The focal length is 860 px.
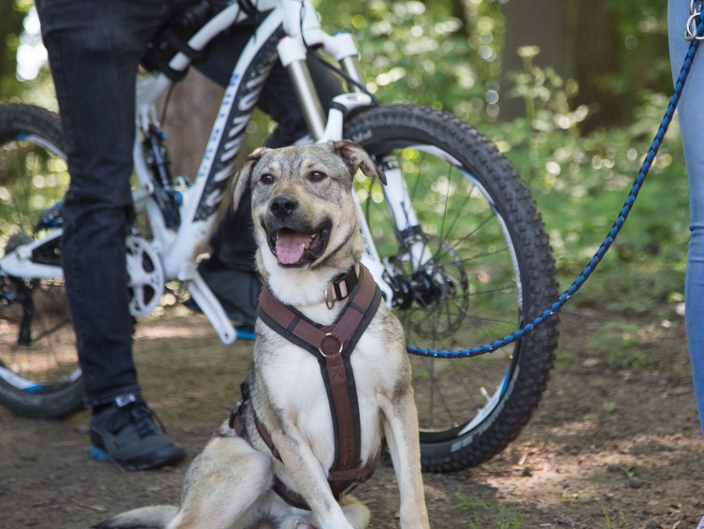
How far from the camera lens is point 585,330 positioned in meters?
5.22

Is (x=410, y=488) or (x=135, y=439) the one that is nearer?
(x=410, y=488)

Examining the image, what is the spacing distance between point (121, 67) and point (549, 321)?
1.96 meters

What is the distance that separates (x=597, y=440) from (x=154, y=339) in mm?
3322

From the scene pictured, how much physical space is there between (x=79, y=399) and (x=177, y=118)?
3137mm

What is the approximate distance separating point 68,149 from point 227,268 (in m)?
0.83

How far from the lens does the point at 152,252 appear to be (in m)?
3.70

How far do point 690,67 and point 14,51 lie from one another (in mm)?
13736

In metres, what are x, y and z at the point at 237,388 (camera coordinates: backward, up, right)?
(-4.58, -0.66, -0.61)

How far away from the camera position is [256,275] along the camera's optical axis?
3737 mm

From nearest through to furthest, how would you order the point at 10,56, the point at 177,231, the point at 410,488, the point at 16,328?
the point at 410,488, the point at 177,231, the point at 16,328, the point at 10,56

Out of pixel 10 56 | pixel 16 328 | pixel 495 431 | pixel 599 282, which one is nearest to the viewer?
pixel 495 431

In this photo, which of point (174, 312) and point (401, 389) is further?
point (174, 312)

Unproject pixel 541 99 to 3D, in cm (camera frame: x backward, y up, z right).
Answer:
(-919, 176, 203)

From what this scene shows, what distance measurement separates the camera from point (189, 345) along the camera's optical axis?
18.6 ft

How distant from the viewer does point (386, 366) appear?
100.0 inches

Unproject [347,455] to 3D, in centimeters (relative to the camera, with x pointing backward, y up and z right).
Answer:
(-260, -58, -1)

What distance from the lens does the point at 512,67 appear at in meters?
10.5

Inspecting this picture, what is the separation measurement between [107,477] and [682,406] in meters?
2.49

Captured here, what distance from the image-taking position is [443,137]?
3.16 m

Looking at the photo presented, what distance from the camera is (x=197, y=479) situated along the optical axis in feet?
8.74

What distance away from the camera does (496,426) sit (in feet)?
10.2
